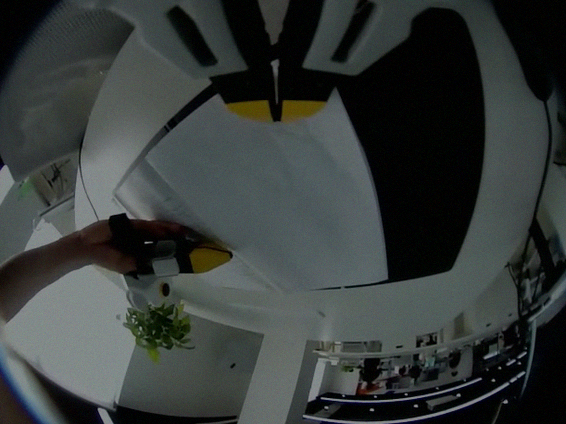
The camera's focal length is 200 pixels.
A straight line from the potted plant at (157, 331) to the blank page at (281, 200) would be 87.2 cm long.
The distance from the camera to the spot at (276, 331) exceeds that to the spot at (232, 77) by 76.7 cm.
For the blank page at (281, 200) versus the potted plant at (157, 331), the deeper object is the potted plant.
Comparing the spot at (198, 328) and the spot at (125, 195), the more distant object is the spot at (198, 328).
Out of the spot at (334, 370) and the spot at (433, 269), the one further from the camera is the spot at (334, 370).
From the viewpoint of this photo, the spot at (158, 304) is 22.5 cm away.
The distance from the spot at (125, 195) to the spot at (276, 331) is 88.5 cm.
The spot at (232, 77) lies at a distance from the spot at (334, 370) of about 723.2 cm.
